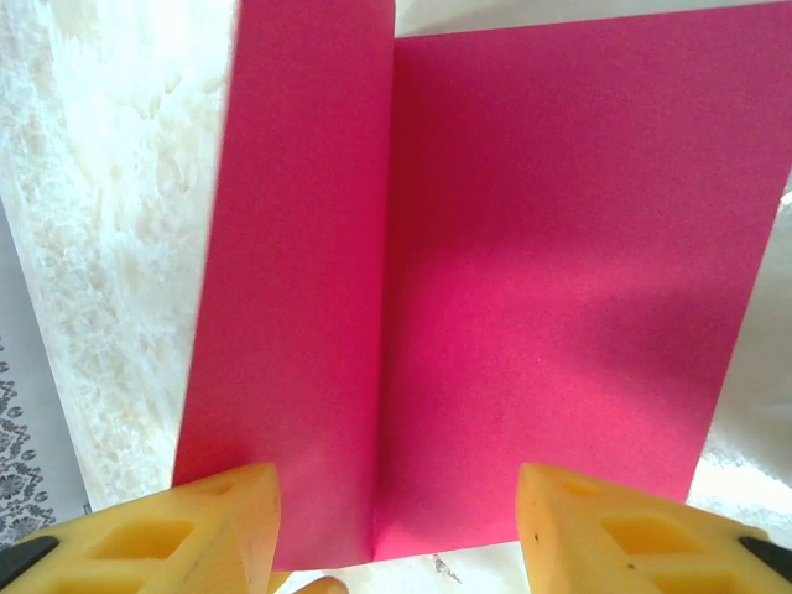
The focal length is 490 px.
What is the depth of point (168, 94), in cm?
22.0
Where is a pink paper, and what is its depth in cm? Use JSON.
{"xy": [587, 173], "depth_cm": 10.6}
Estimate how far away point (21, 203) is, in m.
0.468
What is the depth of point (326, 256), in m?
0.099
